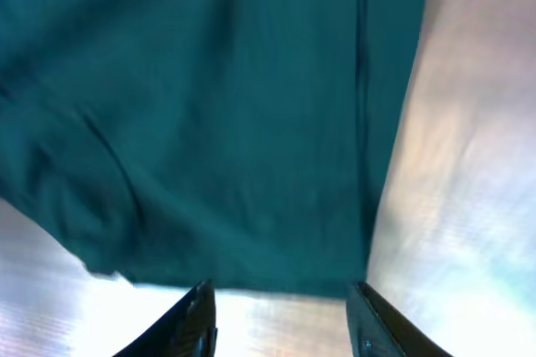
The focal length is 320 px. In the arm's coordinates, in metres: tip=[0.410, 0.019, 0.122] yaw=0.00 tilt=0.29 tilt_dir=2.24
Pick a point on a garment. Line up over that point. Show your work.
Garment: at (187, 118)
Spot straight below the gripper: (325, 190)
Offset right in the picture ≈ -0.101 m
Offset up in the picture ≈ 0.048 m
Picture right, in the arm's axes = (cos(yaw), sin(yaw)) = (cos(0.00), sin(0.00)) = (1.000, 0.000)
Picture up, in the arm's axes = (-sin(yaw), cos(yaw)) = (0.000, 1.000)
Move = offset right × picture right + offset up × picture up = -0.101 × (1.000, 0.000) + 0.048 × (0.000, 1.000) = (-0.101, 0.048) m
Goal = tip + move = (0.410, 0.019) + (-0.101, 0.048) = (0.309, 0.067) m
Distance to move = √((-0.101)² + 0.048²) = 0.112 m
Lined up before moving (within 0.02 m)? 0.112 ≥ 0.02, so no
